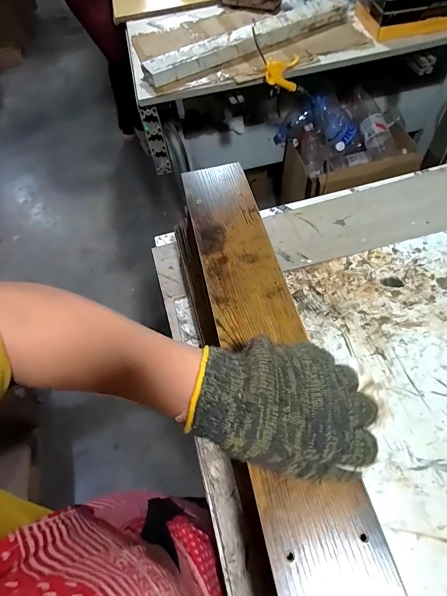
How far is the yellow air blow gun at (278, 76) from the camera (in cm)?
95.5
